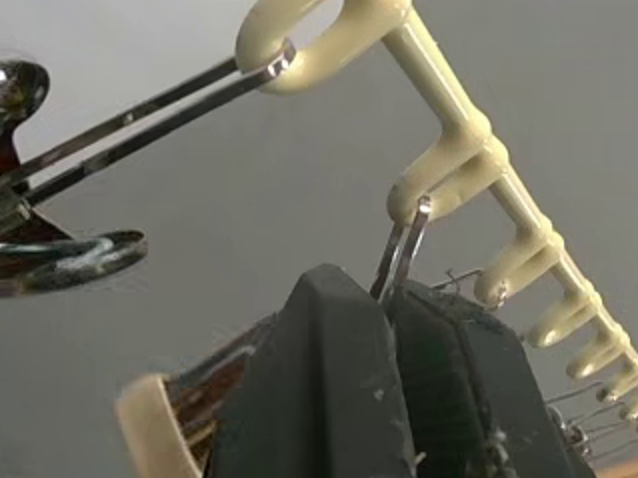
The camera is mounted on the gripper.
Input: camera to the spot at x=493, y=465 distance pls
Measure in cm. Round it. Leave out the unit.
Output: 7
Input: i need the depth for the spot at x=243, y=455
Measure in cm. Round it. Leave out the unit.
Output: 7
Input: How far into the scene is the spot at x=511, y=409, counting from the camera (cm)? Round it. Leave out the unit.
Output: 7
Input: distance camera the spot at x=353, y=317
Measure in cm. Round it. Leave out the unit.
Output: 8
